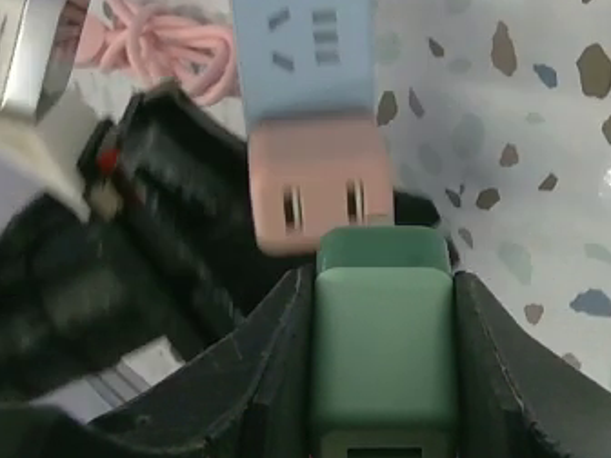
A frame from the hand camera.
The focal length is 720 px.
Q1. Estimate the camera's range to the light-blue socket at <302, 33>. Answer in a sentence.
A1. The distance between the lens and the light-blue socket at <302, 33> is 9.1 inches.

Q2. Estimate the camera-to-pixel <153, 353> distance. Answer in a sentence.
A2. The depth of pixel <153, 353> is 25.5 inches.

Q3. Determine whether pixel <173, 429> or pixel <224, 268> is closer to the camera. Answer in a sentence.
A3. Of pixel <173, 429> and pixel <224, 268>, the shallower in depth is pixel <173, 429>.

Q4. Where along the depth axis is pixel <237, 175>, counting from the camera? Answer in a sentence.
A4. The z-distance from the camera to pixel <237, 175> is 9.7 inches.

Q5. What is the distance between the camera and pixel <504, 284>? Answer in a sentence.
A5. The z-distance from the camera to pixel <504, 284> is 11.8 inches.

